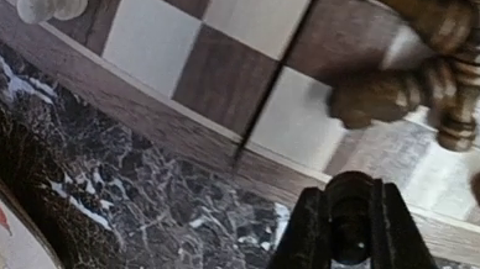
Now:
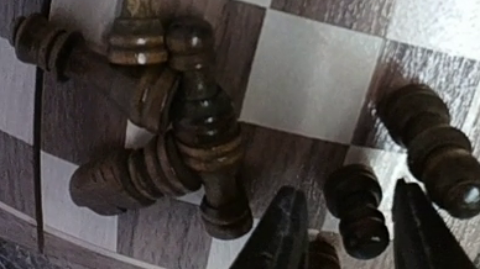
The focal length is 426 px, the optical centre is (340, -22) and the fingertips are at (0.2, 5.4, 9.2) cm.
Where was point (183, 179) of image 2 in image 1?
[452, 92]
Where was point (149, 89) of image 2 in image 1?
[457, 13]
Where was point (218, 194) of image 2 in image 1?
[466, 111]
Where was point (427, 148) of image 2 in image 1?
out of view
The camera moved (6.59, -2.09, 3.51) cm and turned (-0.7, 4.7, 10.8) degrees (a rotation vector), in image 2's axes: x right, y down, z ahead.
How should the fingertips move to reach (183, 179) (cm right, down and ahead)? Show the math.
Match in image 1: (452, 92)
Lens distortion: too large to triangulate
Depth: about 8.8 cm
Right of the camera: about -3.7 cm
Down from the camera: about 4.8 cm
From the fingertips = (right, down, depth) - fingertips = (-3.7, 4.8, 8.8) - (0.2, 5.4, 9.2) = (-3.9, -0.6, -0.4) cm
Between the fingers? maybe
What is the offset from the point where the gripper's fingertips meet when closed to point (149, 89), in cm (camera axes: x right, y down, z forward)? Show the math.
Match in image 1: (457, 13)
Lens distortion: too large to triangulate
Depth: about 8.5 cm
Right of the camera: about -4.2 cm
Down from the camera: about 2.4 cm
From the fingertips = (right, down, depth) - fingertips = (-4.2, 2.4, 8.5) - (0.2, 5.4, 9.2) = (-4.4, -3.0, -0.7) cm
Between the fingers? no
